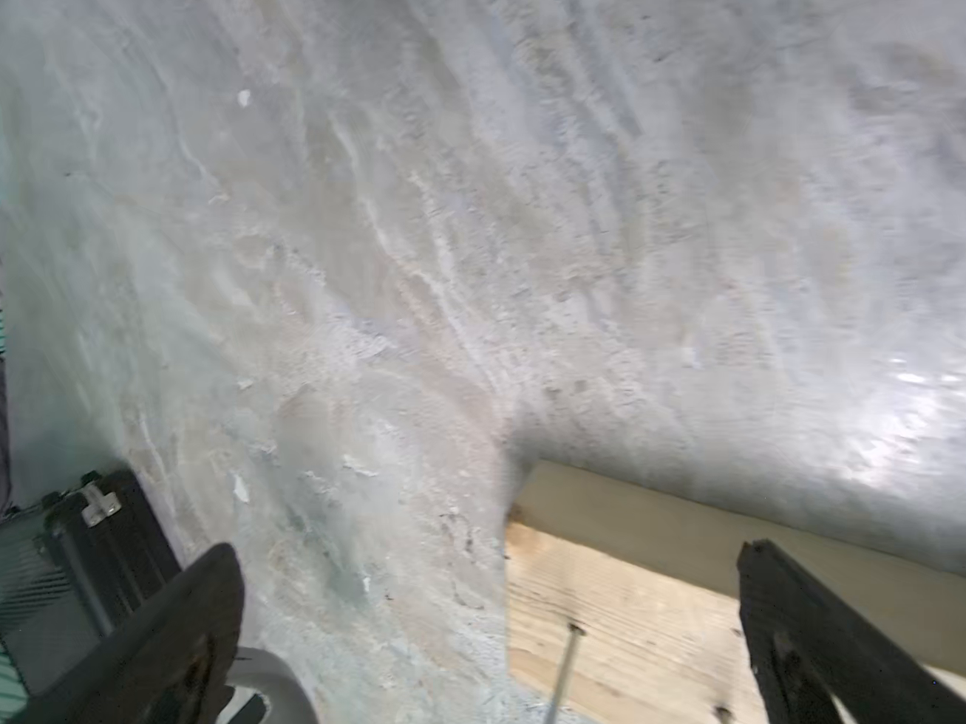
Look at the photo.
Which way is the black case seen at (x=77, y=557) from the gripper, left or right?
left
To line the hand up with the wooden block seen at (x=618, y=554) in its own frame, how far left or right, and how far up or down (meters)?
right by 0.049 m, down by 0.073 m
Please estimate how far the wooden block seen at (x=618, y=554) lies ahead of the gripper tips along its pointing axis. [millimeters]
approx. 60 mm
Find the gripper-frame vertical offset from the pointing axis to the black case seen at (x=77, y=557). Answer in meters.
down by 0.250 m
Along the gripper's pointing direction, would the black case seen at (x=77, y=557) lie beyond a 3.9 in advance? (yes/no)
yes
